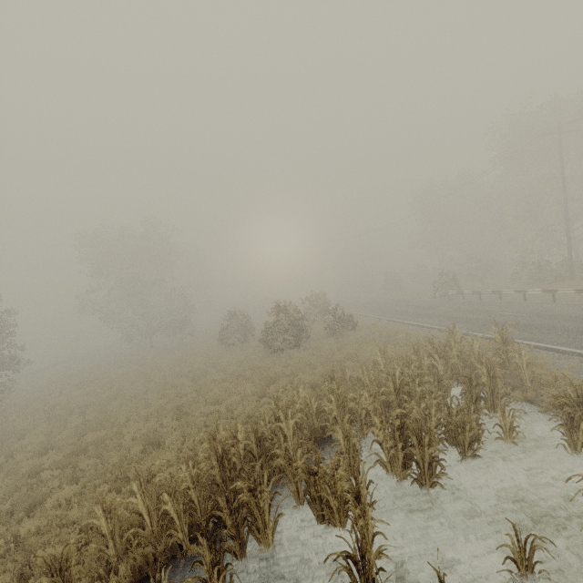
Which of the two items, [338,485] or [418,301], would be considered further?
[418,301]

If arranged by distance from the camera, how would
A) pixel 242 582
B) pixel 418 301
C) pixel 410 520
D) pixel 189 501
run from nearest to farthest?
pixel 242 582
pixel 410 520
pixel 189 501
pixel 418 301

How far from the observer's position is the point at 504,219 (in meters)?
34.2

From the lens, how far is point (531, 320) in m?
15.3

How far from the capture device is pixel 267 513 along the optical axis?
231 inches

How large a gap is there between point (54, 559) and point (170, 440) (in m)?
4.65

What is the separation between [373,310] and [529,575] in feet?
90.7

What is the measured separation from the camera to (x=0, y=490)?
32.3 feet

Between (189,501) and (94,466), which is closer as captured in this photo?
(189,501)

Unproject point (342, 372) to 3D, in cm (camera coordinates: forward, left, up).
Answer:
(1210, -210, -335)

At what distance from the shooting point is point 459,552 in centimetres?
535

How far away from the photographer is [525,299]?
20906 mm

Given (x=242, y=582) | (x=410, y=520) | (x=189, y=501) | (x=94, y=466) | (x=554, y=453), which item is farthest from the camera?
(x=94, y=466)

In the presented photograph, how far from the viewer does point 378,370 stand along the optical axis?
40.4 feet

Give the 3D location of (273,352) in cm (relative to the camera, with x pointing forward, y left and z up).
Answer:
(2134, 130, -450)

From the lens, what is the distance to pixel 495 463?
723cm

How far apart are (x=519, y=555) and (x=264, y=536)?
441 centimetres

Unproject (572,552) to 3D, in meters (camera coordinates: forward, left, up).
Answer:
(5.04, -4.86, -4.51)

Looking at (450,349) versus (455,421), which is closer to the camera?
(455,421)

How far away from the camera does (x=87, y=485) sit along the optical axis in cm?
933
